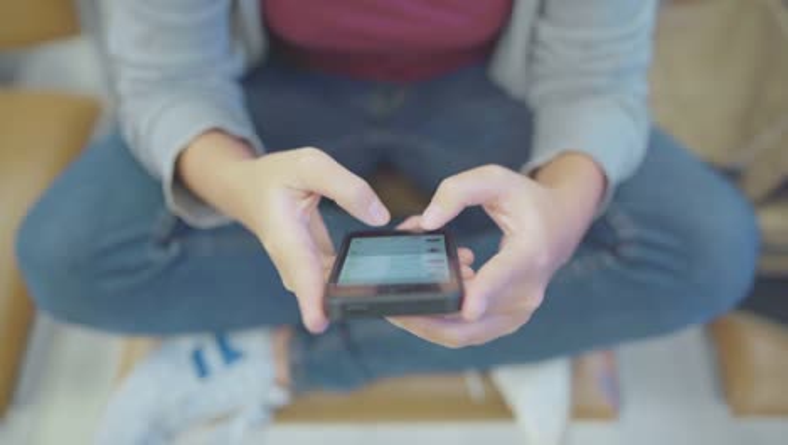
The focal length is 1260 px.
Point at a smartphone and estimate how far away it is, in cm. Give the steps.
Pixel: (394, 275)
Endpoints: (327, 284), (458, 268)
Span in pixels = sqrt((458 - 327)^2 + (284 - 268)^2) = 132 px
Real span ≈ 7.5 cm
Distance = focal length * real span / span in pixels = 1260 * 7.5 / 132 = 71.6 cm
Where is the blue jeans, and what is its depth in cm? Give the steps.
Pixel: (421, 139)
Endpoints: (22, 235), (755, 235)
Span in pixels = 755 - 22 = 733 px
Real span ≈ 56.7 cm
Distance = focal length * real span / span in pixels = 1260 * 56.7 / 733 = 97.5 cm
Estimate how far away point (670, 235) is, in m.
0.95
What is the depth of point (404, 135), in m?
0.98
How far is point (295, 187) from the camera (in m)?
0.77
